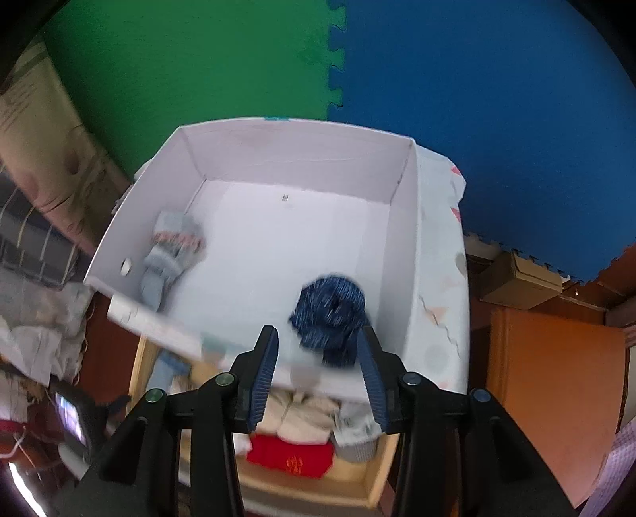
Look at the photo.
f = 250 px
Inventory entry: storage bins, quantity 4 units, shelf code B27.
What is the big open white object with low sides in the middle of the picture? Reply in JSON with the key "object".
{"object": "box"}
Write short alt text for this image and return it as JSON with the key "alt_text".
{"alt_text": "Overhead view of two black grippers over an open white box with two fabric bundles inside, above a drawer of folded cloth"}
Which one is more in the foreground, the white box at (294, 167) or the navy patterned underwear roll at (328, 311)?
the navy patterned underwear roll
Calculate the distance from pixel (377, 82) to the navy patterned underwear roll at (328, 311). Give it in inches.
13.5 in
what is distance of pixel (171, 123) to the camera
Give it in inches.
16.2 in
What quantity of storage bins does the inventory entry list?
The entry lists 4 units of storage bins.
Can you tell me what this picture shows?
Two black gripper arms reach toward an open white box holding a grey bundle and a dark blue bundle of fabric, with a drawer of folded cloth items below it and green and blue foam mats behind.
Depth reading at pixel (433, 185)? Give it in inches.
13.0 in
